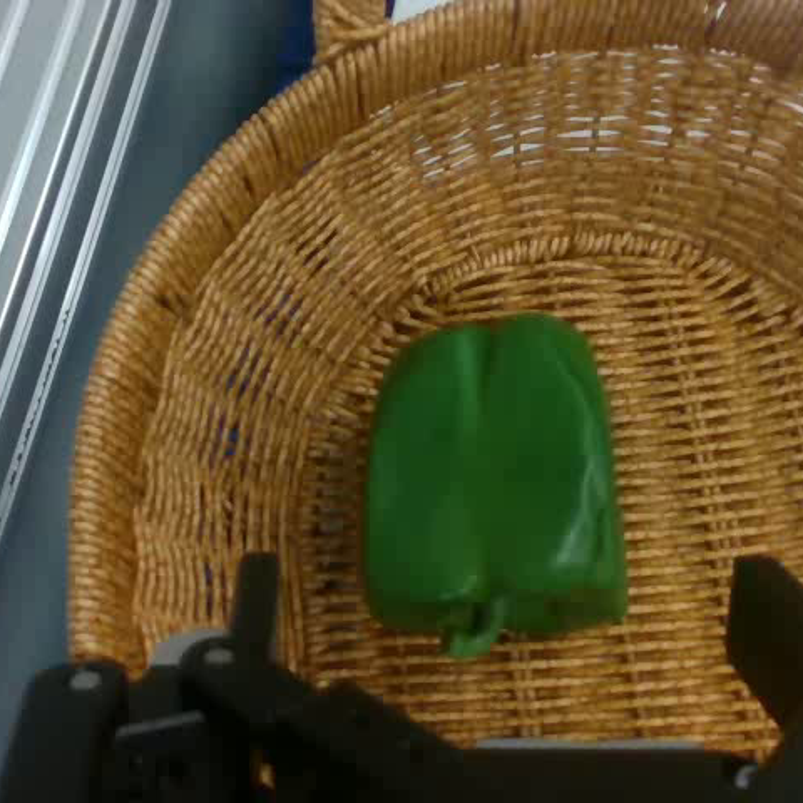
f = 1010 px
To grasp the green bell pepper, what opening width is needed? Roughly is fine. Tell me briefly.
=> Best guess: 0.06 metres.
